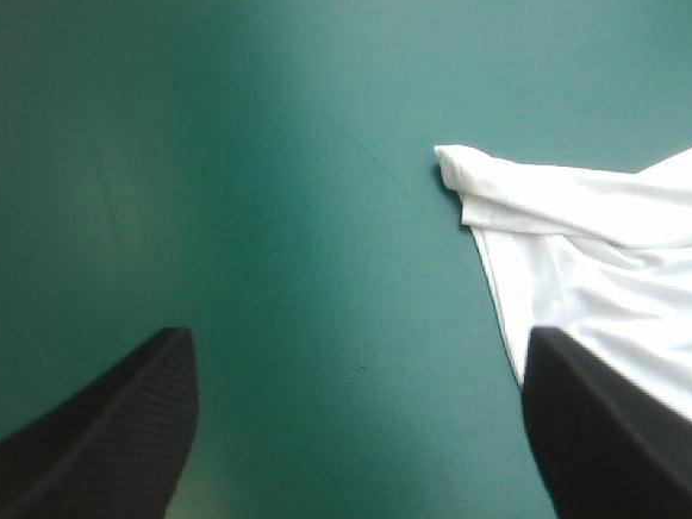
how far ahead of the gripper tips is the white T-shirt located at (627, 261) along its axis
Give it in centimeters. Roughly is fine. Estimated 29 cm.
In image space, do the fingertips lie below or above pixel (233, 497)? In the photo, the fingertips are above pixel (233, 497).
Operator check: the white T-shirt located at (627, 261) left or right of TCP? Hmm, right.
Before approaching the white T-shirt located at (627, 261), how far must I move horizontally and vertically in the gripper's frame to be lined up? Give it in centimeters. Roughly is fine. Move the gripper 20 cm right and 11 cm down.
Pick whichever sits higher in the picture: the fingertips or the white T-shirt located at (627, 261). In the picture, the white T-shirt located at (627, 261) appears higher than the fingertips.
